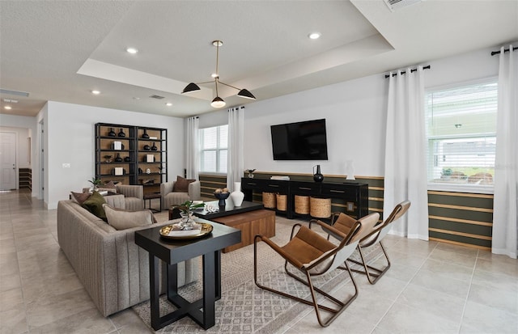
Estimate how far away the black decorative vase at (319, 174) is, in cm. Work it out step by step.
Edge pixels: (316, 165), (321, 182)
Real size ~ 33.5 cm
Size in the image = sqrt((321 - 316)**2 + (182 - 165)**2) = 18 px
Focal length ~ 260 px
Depth = focal length * real size / size in the image = 260 * 33.5 / 18 = 483.9 cm
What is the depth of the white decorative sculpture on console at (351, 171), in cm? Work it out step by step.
Edge pixels: (350, 160), (350, 180)
Real size ~ 35.6 cm
Size in the image = 180 - 160 = 20 px
Depth = focal length * real size / size in the image = 260 * 35.6 / 20 = 462.8 cm
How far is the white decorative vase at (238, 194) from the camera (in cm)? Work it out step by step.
Edge pixels: (237, 181), (237, 207)
Real size ~ 40.0 cm
Size in the image = 207 - 181 = 26 px
Depth = focal length * real size / size in the image = 260 * 40.0 / 26 = 400.0 cm
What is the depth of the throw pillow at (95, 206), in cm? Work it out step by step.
Edge pixels: (82, 203), (107, 221)
Real size ~ 33.7 cm
Size in the image = sqrt((107 - 82)**2 + (221 - 203)**2) = 31 px
Depth = focal length * real size / size in the image = 260 * 33.7 / 31 = 282.6 cm
